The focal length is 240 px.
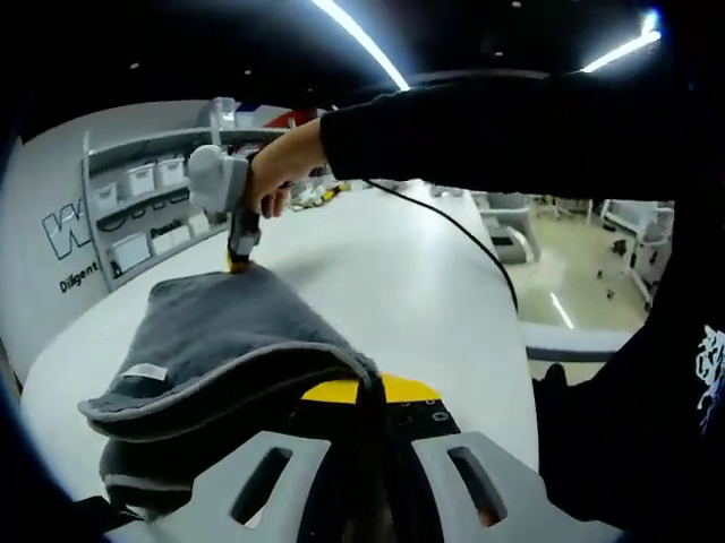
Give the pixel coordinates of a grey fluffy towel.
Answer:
[227, 339]

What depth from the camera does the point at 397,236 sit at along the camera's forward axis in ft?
1.26

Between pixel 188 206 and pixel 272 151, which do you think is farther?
pixel 188 206

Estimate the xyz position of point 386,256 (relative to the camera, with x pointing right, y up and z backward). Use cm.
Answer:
(2.6, 1.8, -31.3)

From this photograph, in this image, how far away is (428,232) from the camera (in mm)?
382

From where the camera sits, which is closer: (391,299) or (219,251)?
(391,299)

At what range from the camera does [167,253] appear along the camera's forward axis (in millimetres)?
1641

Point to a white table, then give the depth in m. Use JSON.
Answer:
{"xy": [385, 272], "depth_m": 0.269}

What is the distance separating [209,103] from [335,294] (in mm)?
3081

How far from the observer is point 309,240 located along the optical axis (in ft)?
1.54

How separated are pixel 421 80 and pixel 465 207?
17.826 ft

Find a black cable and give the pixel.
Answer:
[462, 230]

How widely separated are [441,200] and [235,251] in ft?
1.84

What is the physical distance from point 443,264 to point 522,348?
14.9cm

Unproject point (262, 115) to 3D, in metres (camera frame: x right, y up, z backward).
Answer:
(-1.817, 2.680, -3.260)

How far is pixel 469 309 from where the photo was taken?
6.92 inches

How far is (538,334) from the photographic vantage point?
0.821ft

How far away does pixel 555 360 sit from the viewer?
0.23 metres

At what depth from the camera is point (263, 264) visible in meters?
0.39

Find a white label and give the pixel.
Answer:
(144, 372)

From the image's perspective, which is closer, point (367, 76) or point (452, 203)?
point (452, 203)
